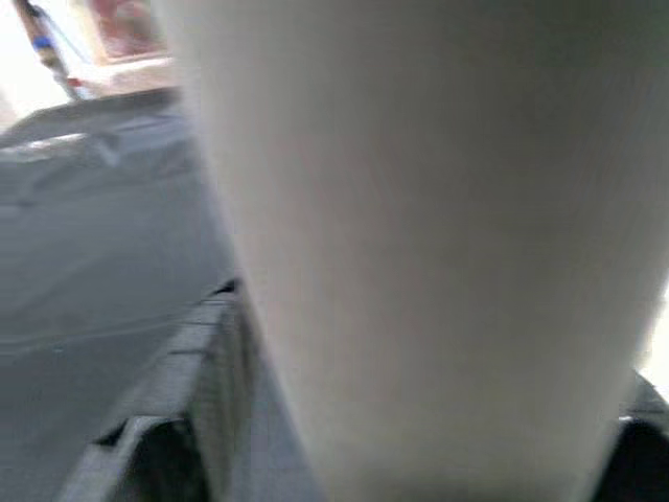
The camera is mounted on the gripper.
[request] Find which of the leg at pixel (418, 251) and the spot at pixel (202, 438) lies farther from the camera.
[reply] the spot at pixel (202, 438)
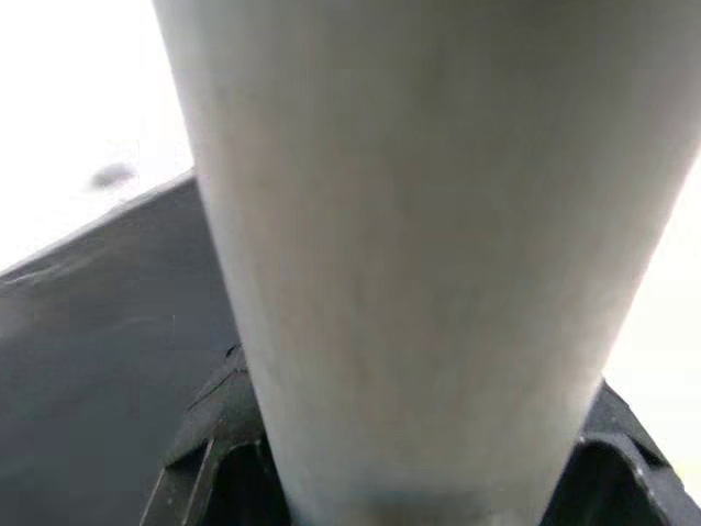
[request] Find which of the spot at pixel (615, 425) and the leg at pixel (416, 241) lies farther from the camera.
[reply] the spot at pixel (615, 425)
